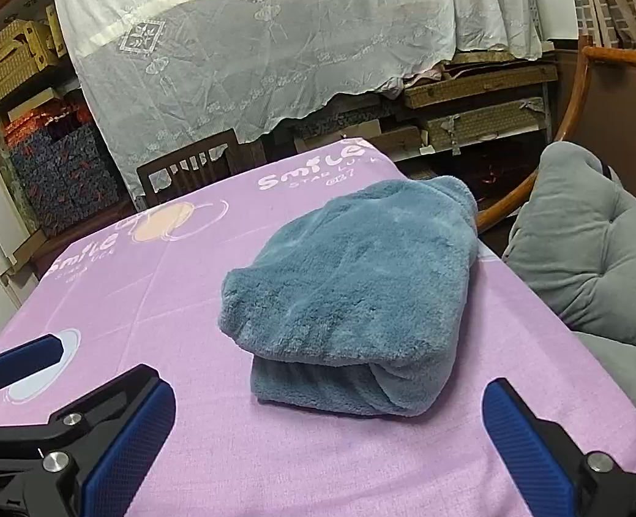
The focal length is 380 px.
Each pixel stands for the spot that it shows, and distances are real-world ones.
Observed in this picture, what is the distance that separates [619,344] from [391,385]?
340 mm

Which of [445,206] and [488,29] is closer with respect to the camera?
[445,206]

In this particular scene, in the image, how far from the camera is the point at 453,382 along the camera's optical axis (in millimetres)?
254

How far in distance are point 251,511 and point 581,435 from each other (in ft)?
0.734

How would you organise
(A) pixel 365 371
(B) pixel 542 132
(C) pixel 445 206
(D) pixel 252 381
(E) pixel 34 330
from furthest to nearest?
(B) pixel 542 132 → (E) pixel 34 330 → (C) pixel 445 206 → (D) pixel 252 381 → (A) pixel 365 371

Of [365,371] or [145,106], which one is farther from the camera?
[145,106]

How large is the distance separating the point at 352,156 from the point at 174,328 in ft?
1.744

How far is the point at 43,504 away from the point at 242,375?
283 millimetres

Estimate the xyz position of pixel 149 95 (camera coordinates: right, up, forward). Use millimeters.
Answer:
(-624, 607, 1198)

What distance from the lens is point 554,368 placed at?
23.1 cm

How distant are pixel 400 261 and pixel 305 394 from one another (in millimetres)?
119

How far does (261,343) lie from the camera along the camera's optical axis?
0.821ft

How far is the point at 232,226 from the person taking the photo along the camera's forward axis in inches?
25.69

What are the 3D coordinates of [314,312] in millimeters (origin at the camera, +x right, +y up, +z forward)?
(-2, -34, 240)

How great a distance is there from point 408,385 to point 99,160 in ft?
5.524

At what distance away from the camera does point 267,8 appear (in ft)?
3.728

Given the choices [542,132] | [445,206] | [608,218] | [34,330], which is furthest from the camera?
[542,132]

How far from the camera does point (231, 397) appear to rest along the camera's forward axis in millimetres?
303

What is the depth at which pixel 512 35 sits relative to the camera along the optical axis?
1.175 m

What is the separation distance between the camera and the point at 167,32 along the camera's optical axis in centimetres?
110.0

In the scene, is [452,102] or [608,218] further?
[452,102]

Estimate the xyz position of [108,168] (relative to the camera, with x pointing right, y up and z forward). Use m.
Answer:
(-0.941, 0.412, 1.463)

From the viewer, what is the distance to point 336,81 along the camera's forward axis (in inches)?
51.14
